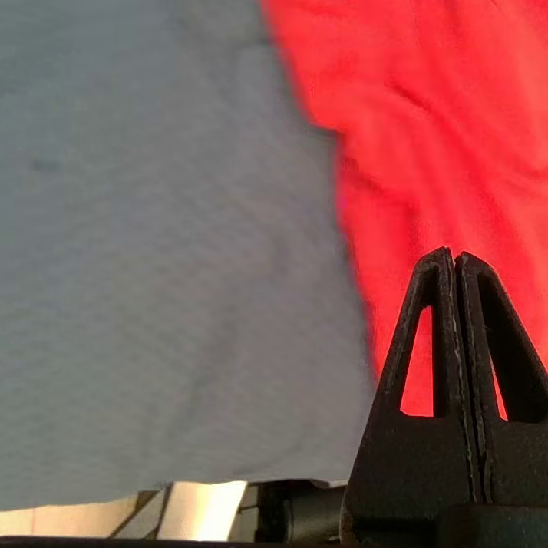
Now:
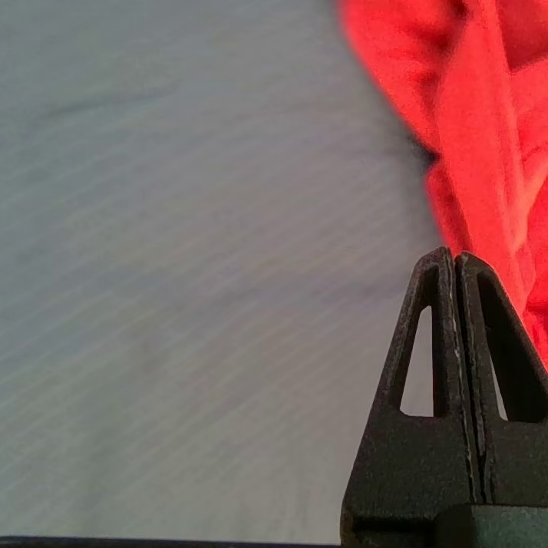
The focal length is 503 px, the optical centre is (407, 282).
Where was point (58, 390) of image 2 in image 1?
[203, 277]
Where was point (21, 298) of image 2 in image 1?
[195, 190]
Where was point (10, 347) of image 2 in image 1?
[176, 231]
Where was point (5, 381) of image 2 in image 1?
[165, 260]
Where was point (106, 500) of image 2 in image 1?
[211, 384]
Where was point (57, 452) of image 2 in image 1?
[187, 332]
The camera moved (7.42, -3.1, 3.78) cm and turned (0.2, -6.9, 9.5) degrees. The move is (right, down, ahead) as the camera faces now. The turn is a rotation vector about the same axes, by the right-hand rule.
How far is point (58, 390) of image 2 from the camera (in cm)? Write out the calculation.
Same point in image 1: (203, 277)
Lens distortion: small
Without the rotation = (203, 277) rotated by (-0.2, 6.9, -9.5) degrees = (272, 306)
Shift in x = 272 - 58 = 214 px
Pixels from centre = 272 - 407 = -135 px
Depth = (focal length × move right - pixels from centre × move ahead) / shift = (503 × 7.42 - (-135) × 3.78) / 214 = (3732.26 - (-510.3)) / 214 = 4242.56 / 214 = 19.8 cm
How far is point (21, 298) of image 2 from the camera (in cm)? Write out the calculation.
Same point in image 1: (195, 190)
Lens distortion: small
Without the rotation = (195, 190) rotated by (-0.2, 6.9, -9.5) degrees = (252, 226)
Shift in x = 252 - 21 = 231 px
Pixels from centre = 252 - 407 = -155 px
Depth = (focal length × move right - pixels from centre × move ahead) / shift = (503 × 7.42 - (-155) × 3.78) / 231 = (3732.26 - (-585.9)) / 231 = 4318.16 / 231 = 18.7 cm
